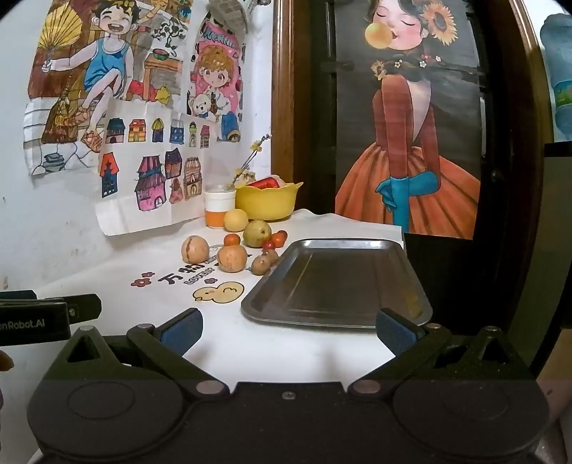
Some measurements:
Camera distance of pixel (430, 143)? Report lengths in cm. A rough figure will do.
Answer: 86
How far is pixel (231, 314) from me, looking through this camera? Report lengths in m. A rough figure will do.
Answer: 0.29
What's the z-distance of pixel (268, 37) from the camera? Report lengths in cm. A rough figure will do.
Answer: 73
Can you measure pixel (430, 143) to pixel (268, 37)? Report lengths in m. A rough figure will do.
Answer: 0.72
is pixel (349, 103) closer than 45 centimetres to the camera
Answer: no
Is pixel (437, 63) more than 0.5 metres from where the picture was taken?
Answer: yes
